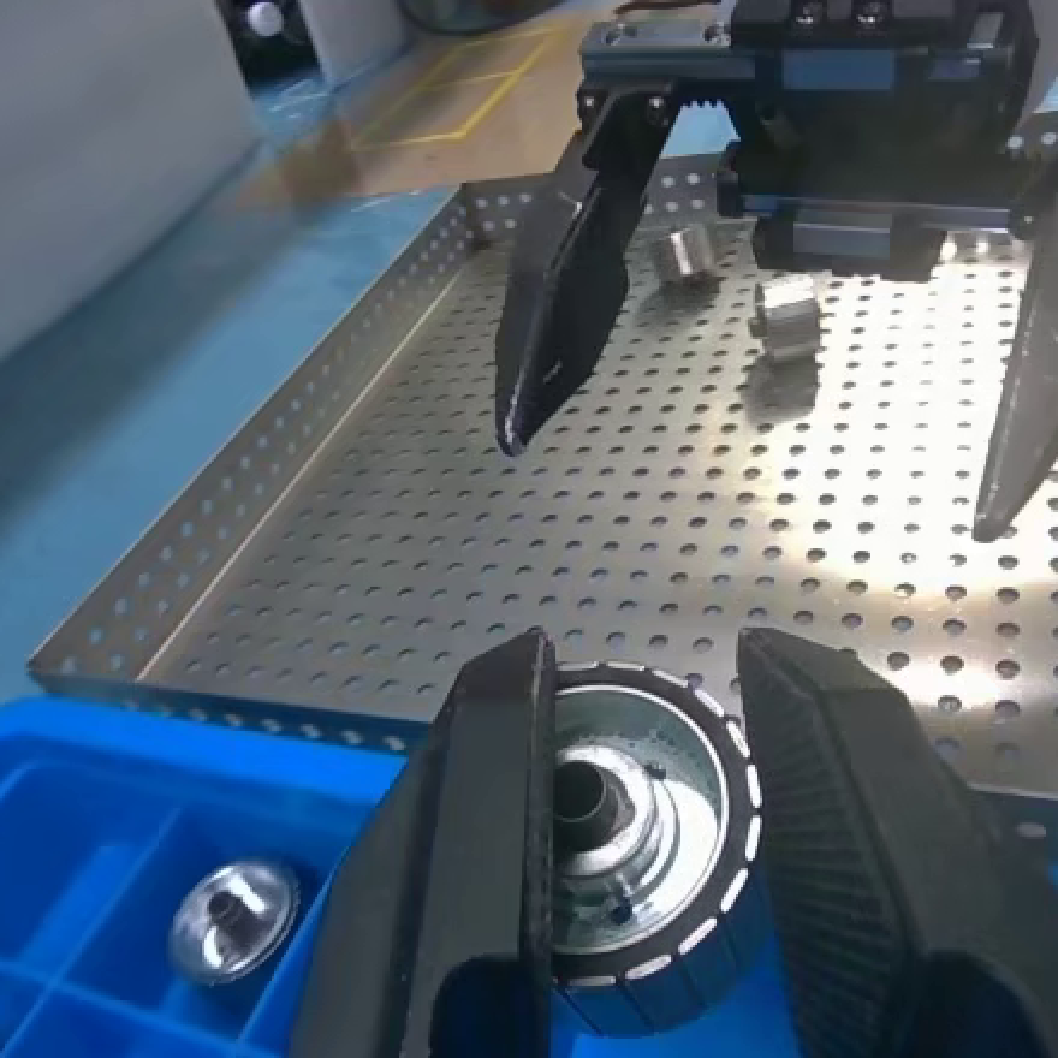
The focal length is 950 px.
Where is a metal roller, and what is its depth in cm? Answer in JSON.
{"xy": [657, 799], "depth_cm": 9.4}
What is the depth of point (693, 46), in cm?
17.2
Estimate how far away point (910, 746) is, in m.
0.074
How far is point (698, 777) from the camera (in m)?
0.096
